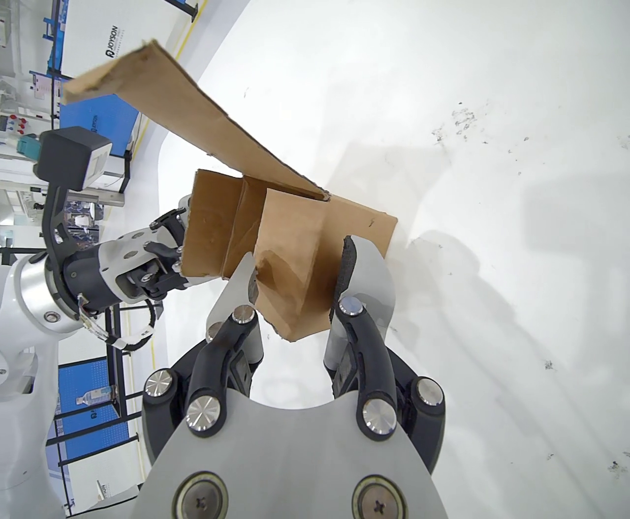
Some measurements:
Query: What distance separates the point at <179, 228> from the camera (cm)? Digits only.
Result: 24.9
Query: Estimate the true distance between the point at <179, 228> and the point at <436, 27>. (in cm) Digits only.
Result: 27.2
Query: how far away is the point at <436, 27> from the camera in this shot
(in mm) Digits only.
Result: 139
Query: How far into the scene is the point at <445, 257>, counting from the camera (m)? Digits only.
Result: 0.138
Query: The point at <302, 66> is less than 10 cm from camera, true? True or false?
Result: False.
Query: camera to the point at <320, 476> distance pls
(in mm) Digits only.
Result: 47
